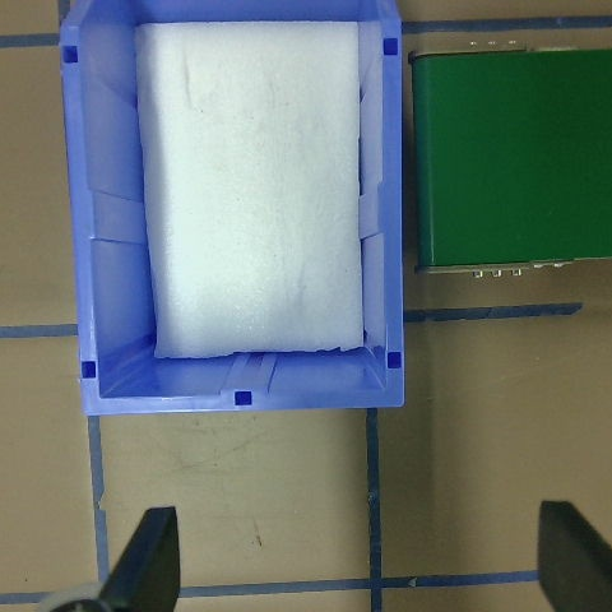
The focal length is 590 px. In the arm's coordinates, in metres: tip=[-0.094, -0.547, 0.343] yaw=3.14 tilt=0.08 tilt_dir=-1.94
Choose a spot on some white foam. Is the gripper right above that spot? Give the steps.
White foam: pixel (249, 105)
Going straight down, the gripper lands at: (320, 381)
Error right in the image ≈ -0.047 m
Error up in the image ≈ 0.204 m
Image right, in the arm's axes = (cos(yaw), sin(yaw)) = (cos(3.14), sin(3.14)) = (-1.000, 0.002)
Image up, in the arm's axes = (-sin(yaw), cos(yaw)) = (-0.002, -1.000)
Move = error right · image right + error up · image up = -0.047 · (-1.000, 0.002) + 0.204 · (-0.002, -1.000) = (0.047, -0.204) m
Goal = tip + move = (-0.094, -0.547) + (0.047, -0.204) = (-0.047, -0.751) m
Length of the move = √(0.047² + (-0.204)²) = 0.209 m
Lined up (within 0.02 m)? 0.209 ≥ 0.02, so no
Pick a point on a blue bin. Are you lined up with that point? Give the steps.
Blue bin: pixel (124, 381)
Going straight down, the gripper lands at: (320, 381)
Error right in the image ≈ -0.134 m
Error up in the image ≈ 0.001 m
Image right, in the arm's axes = (cos(yaw), sin(yaw)) = (cos(3.14), sin(3.14)) = (-1.000, 0.002)
Image up, in the arm's axes = (-sin(yaw), cos(yaw)) = (-0.002, -1.000)
Move = error right · image right + error up · image up = -0.134 · (-1.000, 0.002) + 0.001 · (-0.002, -1.000) = (0.134, -0.001) m
Goal = tip + move = (-0.094, -0.547) + (0.134, -0.001) = (0.040, -0.548) m
Length of the move = √(0.134² + (-0.001)²) = 0.134 m
Lined up (within 0.02 m)? 0.134 ≥ 0.02, so no
